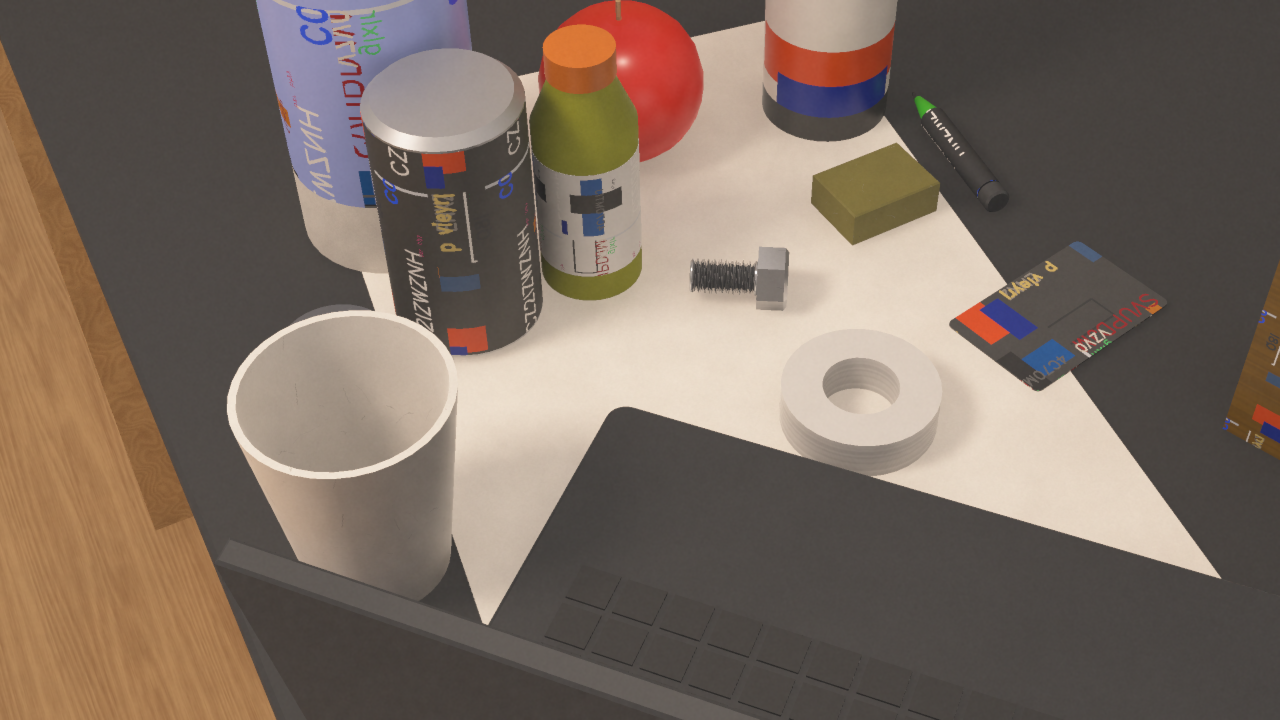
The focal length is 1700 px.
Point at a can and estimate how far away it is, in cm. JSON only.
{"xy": [455, 197], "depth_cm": 67.5}
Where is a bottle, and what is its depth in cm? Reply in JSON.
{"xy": [586, 168], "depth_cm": 71.3}
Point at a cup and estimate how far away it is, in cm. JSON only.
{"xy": [349, 422], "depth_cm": 66.0}
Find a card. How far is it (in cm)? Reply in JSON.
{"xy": [1057, 315], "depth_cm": 75.4}
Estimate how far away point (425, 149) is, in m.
0.66
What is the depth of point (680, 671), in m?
0.61
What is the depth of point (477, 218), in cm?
68.6
